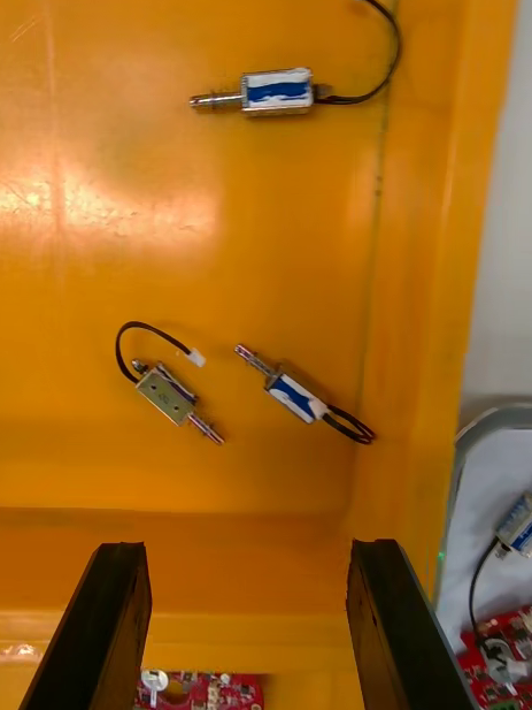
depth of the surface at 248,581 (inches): 8
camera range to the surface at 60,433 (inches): 9
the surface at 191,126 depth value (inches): 8
